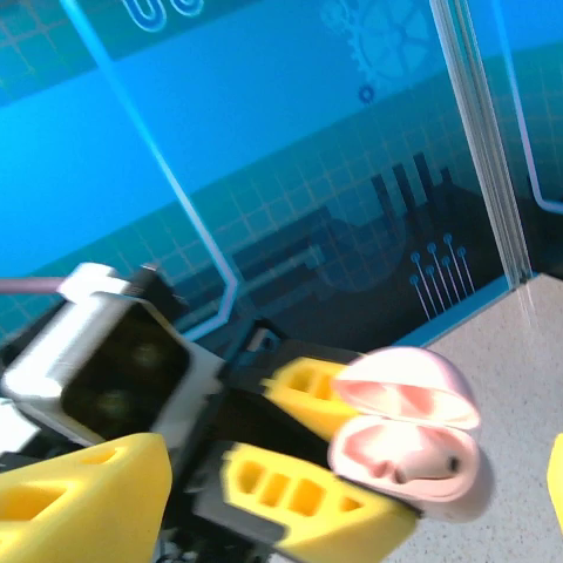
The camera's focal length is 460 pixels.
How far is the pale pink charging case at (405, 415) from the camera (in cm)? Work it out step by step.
True size ≈ 4.1 cm
Opposite edges: (405, 347), (405, 500)
Size in the image = 500 - 347 = 153 px
Distance from the camera = focal length × true size / size in the image = 460 × 4.1 / 153 = 12.3 cm
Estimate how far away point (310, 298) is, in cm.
79.3
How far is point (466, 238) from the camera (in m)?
0.877
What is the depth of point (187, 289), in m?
0.712
